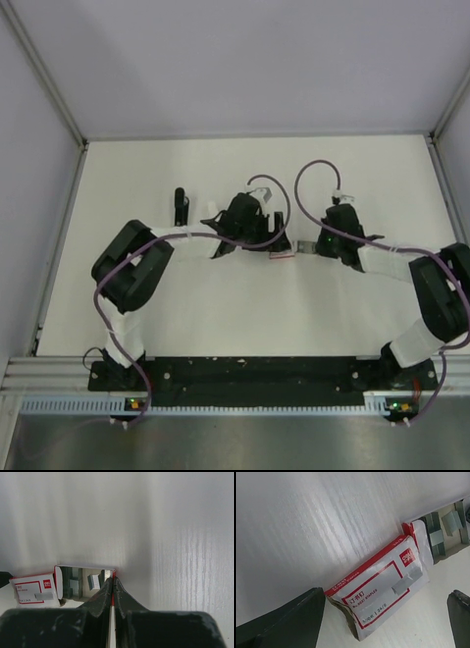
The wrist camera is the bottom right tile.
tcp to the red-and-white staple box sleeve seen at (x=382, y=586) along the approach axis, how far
Approximately 1.2 cm.
